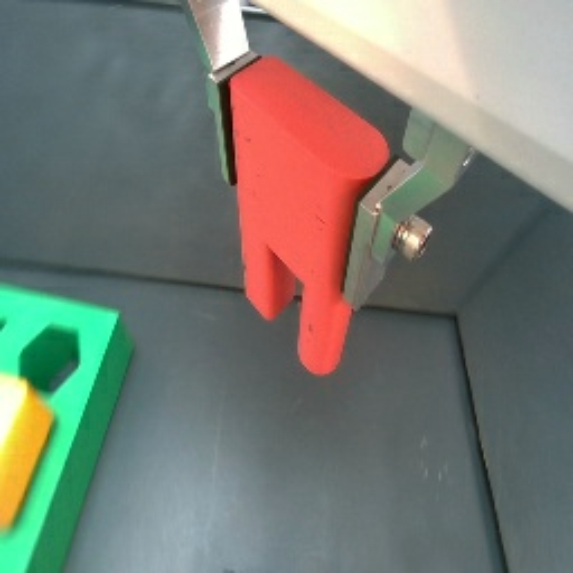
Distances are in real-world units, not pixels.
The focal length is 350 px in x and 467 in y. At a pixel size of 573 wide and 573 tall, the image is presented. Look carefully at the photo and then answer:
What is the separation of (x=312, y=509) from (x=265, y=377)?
0.334 ft

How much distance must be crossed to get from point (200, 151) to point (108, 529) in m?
0.275

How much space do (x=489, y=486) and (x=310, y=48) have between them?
1.170 feet

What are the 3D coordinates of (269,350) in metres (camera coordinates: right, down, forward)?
(-0.011, 0.050, 0.367)

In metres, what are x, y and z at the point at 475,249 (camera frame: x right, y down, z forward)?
(0.211, -0.030, 0.375)

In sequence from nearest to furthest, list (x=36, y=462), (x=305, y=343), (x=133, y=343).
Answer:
(x=305, y=343)
(x=36, y=462)
(x=133, y=343)

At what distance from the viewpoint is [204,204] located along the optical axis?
0.373 m

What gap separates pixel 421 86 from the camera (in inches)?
2.85

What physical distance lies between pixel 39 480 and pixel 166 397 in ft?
0.364

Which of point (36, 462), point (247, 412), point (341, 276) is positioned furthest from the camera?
point (247, 412)

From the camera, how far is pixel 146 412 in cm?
33.1

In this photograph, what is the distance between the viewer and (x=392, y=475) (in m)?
0.319

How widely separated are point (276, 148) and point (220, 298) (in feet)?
0.915

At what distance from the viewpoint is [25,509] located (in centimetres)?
24.7

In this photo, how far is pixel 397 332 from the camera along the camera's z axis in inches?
15.17

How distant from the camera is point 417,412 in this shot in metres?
0.346

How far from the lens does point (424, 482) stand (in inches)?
12.52

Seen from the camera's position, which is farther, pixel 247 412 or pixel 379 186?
pixel 247 412

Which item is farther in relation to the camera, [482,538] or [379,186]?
[482,538]

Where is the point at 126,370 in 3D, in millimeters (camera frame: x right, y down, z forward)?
(-154, 63, 348)

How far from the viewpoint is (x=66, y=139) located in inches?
14.31

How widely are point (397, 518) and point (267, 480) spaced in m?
0.116

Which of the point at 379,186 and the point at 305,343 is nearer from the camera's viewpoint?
the point at 379,186
